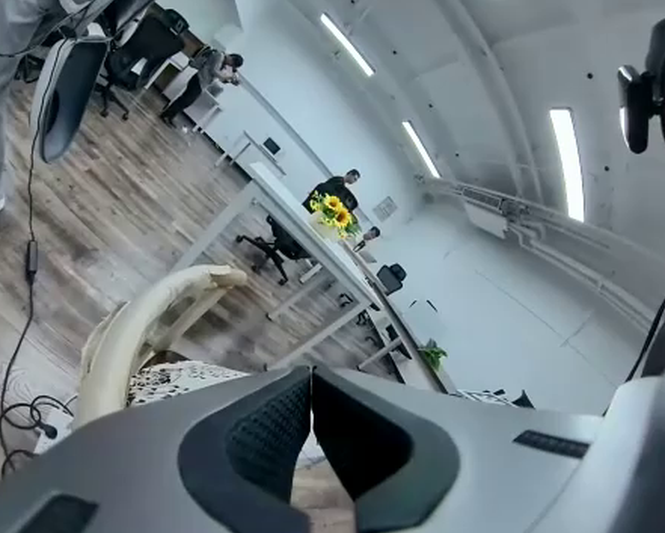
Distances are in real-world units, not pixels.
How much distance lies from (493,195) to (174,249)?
4.177 meters

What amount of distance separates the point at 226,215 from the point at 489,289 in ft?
12.746

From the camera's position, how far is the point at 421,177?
516.2 cm

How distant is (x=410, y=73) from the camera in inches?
119.04

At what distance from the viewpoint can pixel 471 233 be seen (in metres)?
4.190

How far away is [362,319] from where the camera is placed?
13.178 ft

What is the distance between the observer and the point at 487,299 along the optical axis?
3.248 m

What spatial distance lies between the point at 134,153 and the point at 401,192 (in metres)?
5.228

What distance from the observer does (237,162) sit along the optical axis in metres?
4.173

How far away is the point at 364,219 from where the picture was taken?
546.6cm

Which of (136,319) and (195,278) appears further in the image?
(195,278)

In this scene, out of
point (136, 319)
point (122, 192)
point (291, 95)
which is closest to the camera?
point (136, 319)

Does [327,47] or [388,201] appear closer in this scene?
[327,47]

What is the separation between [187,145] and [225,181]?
0.795m

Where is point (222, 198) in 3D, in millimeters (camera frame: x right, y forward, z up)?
(-1346, 2541, 836)

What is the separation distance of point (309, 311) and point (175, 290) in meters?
2.290

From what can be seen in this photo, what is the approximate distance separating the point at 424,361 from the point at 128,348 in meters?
1.380

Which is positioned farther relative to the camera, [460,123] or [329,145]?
[329,145]

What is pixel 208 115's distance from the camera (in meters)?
3.512

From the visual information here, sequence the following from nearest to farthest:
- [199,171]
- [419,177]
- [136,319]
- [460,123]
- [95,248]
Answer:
[136,319] → [95,248] → [199,171] → [460,123] → [419,177]

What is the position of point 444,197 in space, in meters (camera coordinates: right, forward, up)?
(2.649, 5.039, 1.603)

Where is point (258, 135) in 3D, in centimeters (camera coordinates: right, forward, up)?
(-150.2, 417.9, 274.7)

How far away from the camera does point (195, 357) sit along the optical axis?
90.6 centimetres
